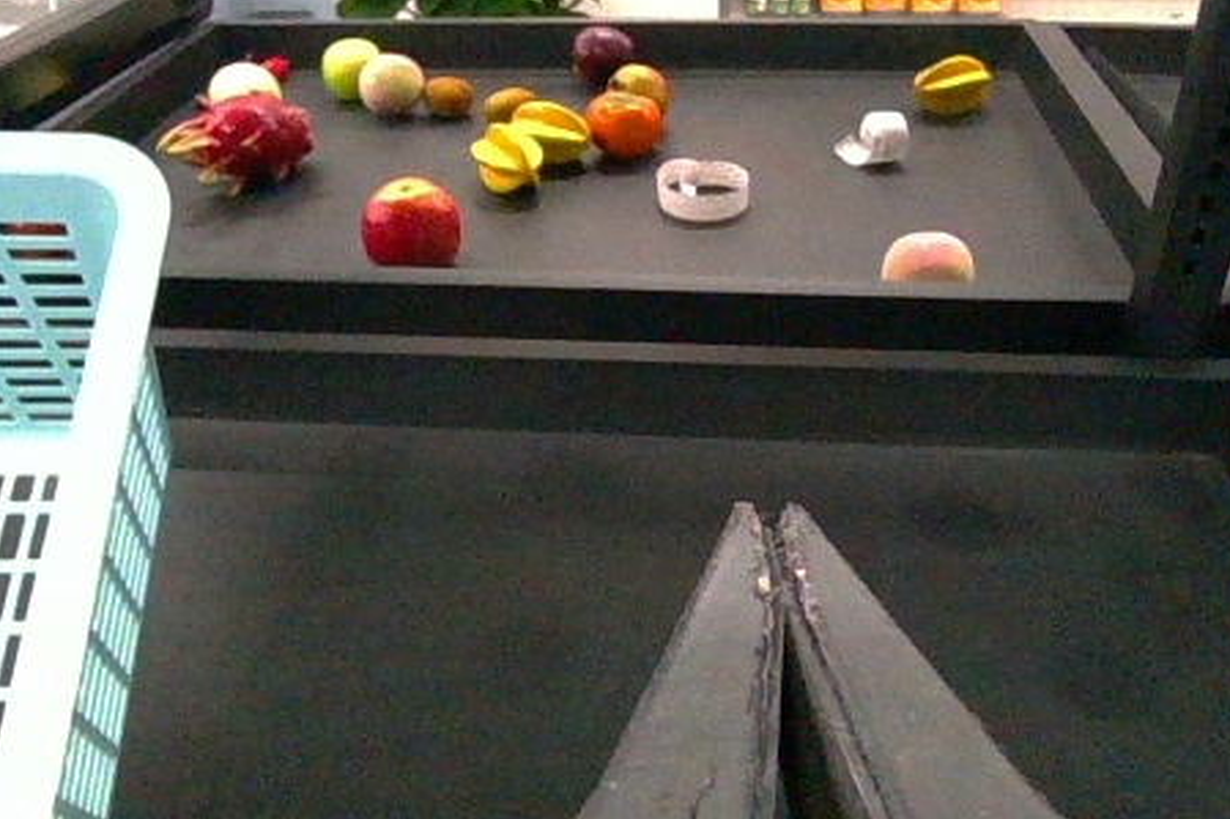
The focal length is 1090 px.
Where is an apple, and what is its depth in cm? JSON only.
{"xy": [412, 220], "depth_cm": 103.9}
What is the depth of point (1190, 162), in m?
0.72
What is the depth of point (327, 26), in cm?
157.6
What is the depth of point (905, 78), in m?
1.49
